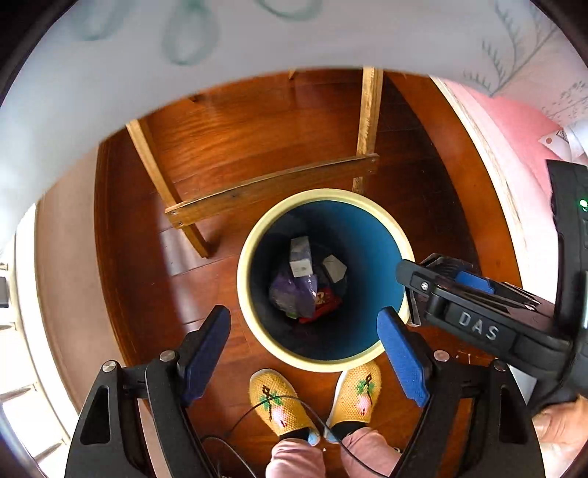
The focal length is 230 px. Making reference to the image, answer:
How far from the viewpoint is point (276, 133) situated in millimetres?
561

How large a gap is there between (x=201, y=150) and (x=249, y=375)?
60.9 centimetres

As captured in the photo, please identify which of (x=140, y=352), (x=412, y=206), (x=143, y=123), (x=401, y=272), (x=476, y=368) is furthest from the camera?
(x=412, y=206)

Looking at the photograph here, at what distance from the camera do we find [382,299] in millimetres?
346

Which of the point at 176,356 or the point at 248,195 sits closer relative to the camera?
the point at 176,356

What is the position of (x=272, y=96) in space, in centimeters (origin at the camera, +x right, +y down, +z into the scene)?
(-9.6, -48.6, 57.6)

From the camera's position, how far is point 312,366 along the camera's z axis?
0.254 meters

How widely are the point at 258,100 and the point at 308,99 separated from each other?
0.518 ft

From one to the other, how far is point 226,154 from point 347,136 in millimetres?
345

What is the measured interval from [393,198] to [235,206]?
42.5cm

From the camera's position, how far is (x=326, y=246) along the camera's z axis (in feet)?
1.656

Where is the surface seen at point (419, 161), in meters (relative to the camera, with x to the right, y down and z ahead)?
(0.372, -0.290, 0.611)

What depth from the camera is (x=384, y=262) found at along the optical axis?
13.65 inches

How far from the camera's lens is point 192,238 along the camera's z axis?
42.8 cm

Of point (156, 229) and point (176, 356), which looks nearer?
point (176, 356)

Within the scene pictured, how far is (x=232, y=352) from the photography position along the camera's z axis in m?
0.501

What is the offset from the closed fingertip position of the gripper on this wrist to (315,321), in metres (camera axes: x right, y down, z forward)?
(0.025, 0.113, 0.339)

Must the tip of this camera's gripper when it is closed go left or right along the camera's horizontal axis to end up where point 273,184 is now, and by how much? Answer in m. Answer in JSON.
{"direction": "left", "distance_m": 0.052}

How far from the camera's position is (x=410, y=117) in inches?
25.02

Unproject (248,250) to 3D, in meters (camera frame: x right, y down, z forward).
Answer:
(-0.067, -0.002, 0.268)

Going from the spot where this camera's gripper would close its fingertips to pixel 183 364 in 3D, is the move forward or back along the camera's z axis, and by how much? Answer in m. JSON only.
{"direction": "back", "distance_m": 0.065}

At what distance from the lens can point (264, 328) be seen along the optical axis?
274 millimetres

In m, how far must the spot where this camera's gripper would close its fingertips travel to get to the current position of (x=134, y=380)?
0.099

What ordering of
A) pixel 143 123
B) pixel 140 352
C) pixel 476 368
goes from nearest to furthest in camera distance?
pixel 476 368 < pixel 143 123 < pixel 140 352

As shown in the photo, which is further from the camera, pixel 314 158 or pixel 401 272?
pixel 314 158

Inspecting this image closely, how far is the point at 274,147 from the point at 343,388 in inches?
25.47

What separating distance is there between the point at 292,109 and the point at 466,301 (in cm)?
67.6
